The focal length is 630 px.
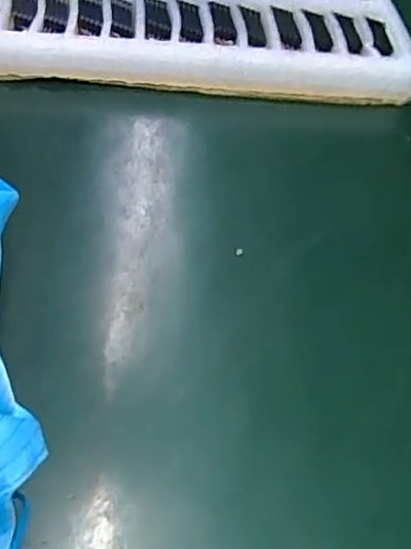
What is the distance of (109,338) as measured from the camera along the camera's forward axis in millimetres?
330

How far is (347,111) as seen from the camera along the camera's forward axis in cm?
46.9

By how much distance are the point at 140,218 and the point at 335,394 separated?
144 mm

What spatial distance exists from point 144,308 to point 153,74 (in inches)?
7.13

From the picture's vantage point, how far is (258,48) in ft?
1.439

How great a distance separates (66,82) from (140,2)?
0.285 feet

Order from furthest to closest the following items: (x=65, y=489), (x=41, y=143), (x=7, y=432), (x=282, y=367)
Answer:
(x=41, y=143) → (x=282, y=367) → (x=65, y=489) → (x=7, y=432)

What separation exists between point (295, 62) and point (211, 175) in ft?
0.365

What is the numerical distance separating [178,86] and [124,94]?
0.039 meters

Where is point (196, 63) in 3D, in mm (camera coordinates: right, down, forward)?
(-6, -148, 431)

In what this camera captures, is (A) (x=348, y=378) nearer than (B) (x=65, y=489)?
No

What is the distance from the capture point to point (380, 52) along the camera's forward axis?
0.464m

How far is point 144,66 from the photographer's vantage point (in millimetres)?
428

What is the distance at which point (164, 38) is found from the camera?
0.438 meters

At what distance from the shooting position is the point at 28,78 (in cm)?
42.3

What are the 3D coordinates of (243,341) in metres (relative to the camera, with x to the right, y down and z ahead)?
(0.019, 0.034, 0.348)

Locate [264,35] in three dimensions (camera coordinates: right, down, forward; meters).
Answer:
(0.044, -0.175, 0.451)

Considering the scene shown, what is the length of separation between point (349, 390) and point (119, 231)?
0.150 m

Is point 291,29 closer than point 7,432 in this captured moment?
No

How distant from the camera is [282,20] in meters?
0.476

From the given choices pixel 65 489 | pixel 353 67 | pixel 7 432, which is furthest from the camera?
pixel 353 67

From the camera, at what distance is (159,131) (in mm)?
422

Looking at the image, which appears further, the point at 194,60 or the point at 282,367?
the point at 194,60
